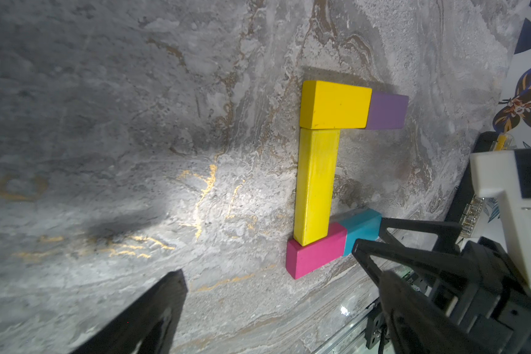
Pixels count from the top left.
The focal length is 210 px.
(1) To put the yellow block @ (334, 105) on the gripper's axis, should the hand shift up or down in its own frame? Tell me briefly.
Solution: Move up.
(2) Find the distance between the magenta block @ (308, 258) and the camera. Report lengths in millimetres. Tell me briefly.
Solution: 176 mm.
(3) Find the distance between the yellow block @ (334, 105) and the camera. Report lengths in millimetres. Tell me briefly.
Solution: 147 mm.
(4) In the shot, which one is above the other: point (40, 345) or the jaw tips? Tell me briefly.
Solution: In the shot, the jaw tips are above point (40, 345).
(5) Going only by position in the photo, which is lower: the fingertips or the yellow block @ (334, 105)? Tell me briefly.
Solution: In the photo, the fingertips appear lower than the yellow block @ (334, 105).
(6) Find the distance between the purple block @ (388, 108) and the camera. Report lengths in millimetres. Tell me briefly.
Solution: 183 mm.
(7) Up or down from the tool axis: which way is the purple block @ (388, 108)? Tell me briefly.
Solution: It's up.
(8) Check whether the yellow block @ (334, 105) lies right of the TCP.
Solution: yes
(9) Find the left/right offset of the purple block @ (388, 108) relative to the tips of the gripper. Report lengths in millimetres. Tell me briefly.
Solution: It comes to 94 mm right.
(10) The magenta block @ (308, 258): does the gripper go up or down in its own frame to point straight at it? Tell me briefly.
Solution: It's down.
